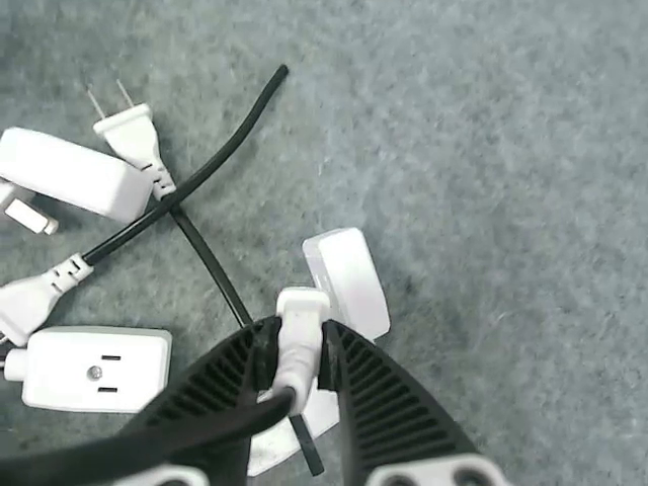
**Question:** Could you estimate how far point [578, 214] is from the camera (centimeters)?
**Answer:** 25.0 centimeters.

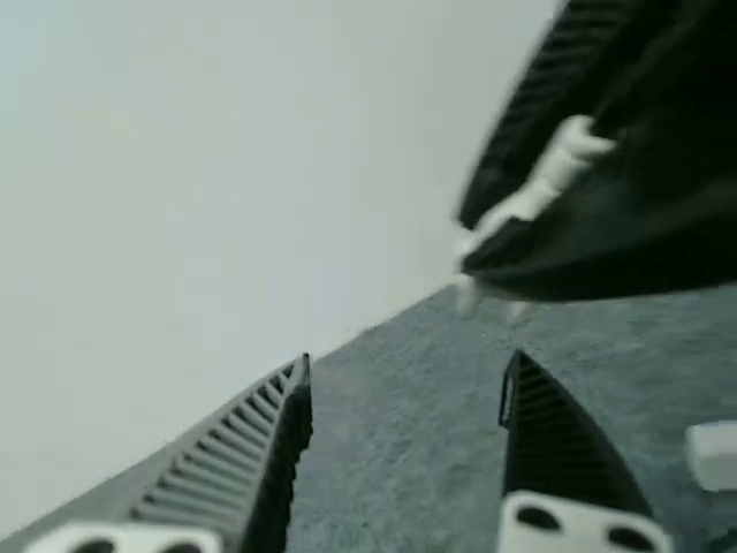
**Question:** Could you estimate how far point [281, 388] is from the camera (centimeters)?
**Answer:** 11.2 centimeters.

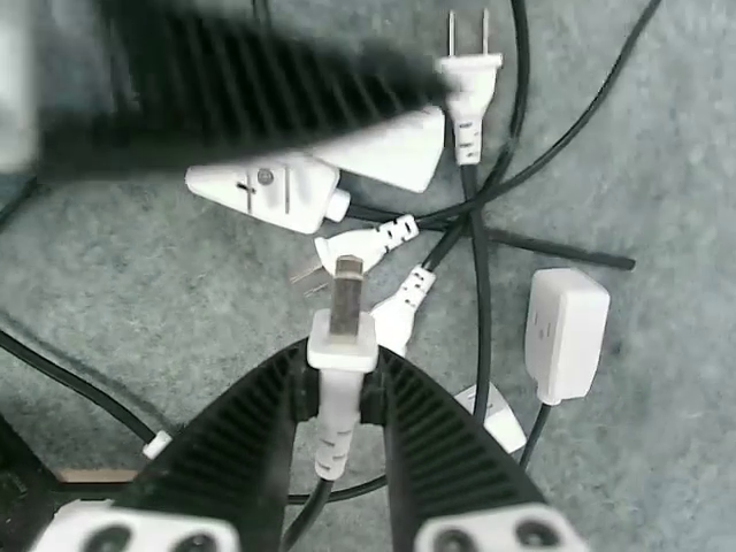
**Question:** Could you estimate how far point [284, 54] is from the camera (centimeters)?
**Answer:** 8.0 centimeters.

